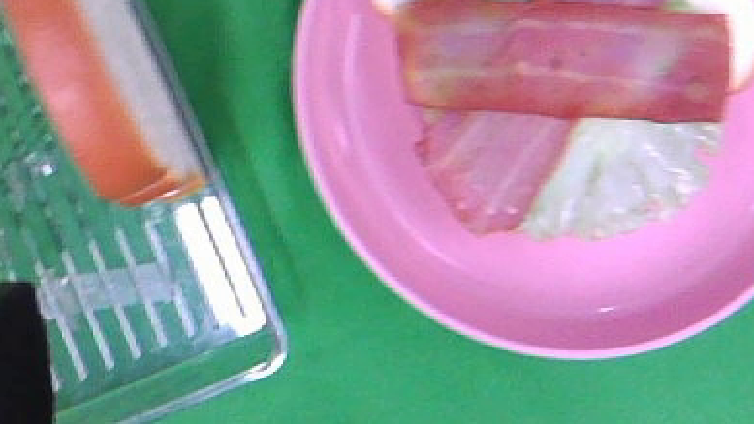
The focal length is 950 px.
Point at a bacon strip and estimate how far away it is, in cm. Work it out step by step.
Pixel: (475, 55)
Endpoints: (399, 47), (728, 71)
Size in the image = √((728 - 399)² + (71 - 47)²) = 330 px
Physical size ≈ 12.4 cm
Distance = focal length · physical size / size in the image = 950 · 12.4 / 330 = 35.7 cm
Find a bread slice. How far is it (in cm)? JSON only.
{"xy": [74, 26], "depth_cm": 24.4}
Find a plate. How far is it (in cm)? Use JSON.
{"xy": [634, 293], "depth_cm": 37.8}
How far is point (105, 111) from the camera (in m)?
0.246
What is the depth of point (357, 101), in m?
0.376
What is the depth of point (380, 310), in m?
0.383
